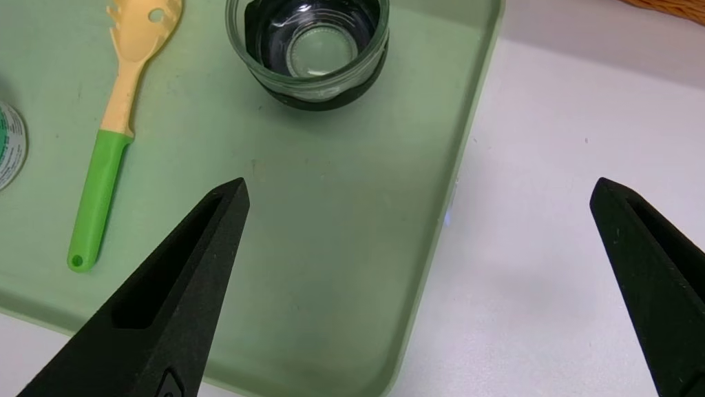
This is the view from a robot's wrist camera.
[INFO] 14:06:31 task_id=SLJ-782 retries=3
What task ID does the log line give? SLJ-782
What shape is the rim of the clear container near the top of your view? Its rim is round.
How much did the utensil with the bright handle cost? I can't tell its price from a photo.
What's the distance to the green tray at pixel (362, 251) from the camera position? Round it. 9 inches
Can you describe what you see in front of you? A green tray sits on a white surface, holding a clear round container, a utensil with a green handle and a yellow-orange head, and part of a round item at the left edge. A bit of something woven and orange-brown shows in the top right corner, and two dark gripper fingers reach in from the lower left and the right.
